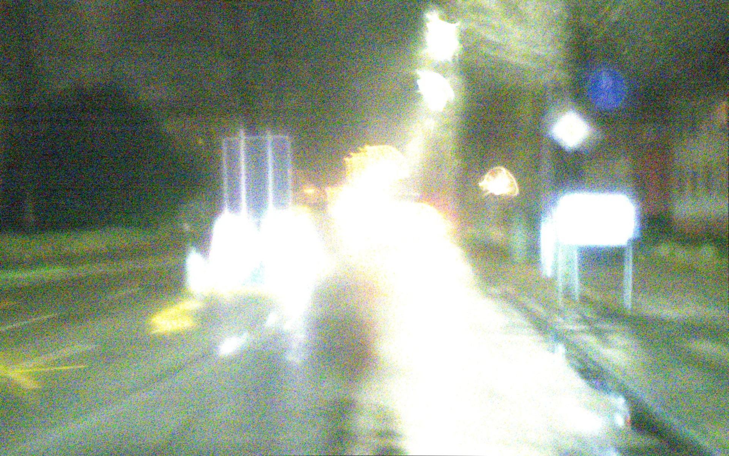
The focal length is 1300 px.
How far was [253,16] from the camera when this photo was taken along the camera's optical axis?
143ft

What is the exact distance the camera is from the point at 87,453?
8347 millimetres

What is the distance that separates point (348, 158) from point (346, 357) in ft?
12.5

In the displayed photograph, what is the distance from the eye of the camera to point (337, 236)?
25.0 metres

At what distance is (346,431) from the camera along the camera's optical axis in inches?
372

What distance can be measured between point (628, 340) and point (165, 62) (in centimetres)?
2947

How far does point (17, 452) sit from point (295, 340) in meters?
16.9

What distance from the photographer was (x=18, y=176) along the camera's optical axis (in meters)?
53.8

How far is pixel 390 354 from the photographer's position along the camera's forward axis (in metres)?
14.5

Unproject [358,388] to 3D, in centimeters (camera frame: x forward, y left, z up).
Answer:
(1167, 3, -147)

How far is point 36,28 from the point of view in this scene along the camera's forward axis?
176 feet

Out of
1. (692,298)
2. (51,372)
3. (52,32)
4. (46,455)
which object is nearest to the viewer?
(46,455)

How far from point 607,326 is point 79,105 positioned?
3842 centimetres

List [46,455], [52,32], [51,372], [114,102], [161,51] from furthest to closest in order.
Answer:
[114,102], [52,32], [161,51], [51,372], [46,455]

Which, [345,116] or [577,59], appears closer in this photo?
[577,59]

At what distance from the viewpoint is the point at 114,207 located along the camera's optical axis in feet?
185

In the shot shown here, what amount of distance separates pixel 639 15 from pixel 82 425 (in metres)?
12.2

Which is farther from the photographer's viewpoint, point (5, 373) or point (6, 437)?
point (5, 373)

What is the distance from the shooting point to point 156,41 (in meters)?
42.4

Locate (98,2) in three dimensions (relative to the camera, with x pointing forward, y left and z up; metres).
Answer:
(54.05, 10.93, 9.13)

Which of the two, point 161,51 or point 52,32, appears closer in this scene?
point 161,51

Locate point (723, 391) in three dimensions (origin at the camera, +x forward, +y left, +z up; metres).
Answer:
(11.05, -3.07, -1.42)

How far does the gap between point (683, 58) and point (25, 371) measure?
1097 cm
